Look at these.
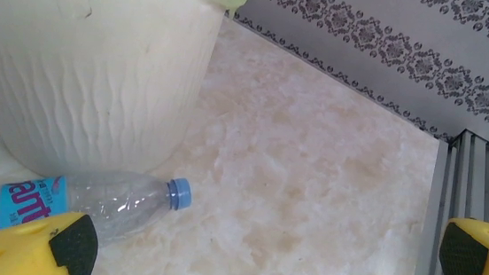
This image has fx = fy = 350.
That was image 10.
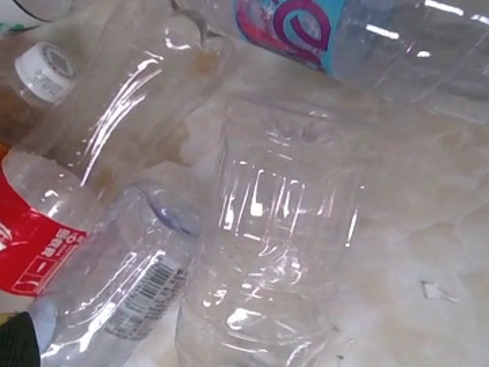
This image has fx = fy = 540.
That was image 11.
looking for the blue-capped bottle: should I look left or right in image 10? left
